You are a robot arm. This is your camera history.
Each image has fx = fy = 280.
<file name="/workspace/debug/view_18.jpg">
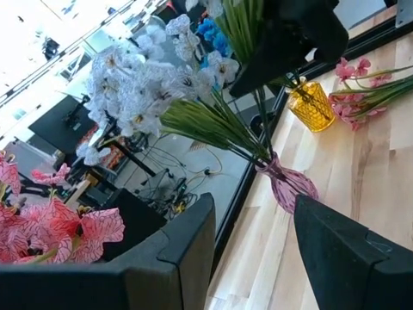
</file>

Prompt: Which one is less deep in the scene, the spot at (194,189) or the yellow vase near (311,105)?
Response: The yellow vase near (311,105) is closer.

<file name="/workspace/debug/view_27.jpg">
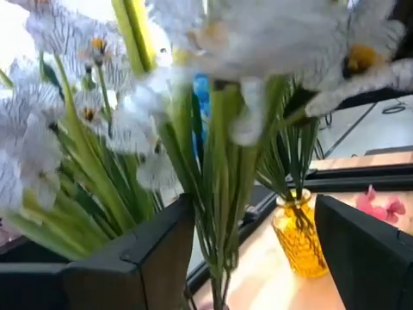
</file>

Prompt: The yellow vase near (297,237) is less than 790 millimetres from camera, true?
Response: Yes.

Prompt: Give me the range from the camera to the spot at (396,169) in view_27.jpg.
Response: 477 millimetres.

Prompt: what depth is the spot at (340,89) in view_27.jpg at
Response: Estimated at 92 millimetres.

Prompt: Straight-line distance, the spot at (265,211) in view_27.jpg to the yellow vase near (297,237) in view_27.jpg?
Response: They're about 198 millimetres apart.

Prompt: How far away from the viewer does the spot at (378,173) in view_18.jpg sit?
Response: Depth: 365 millimetres.

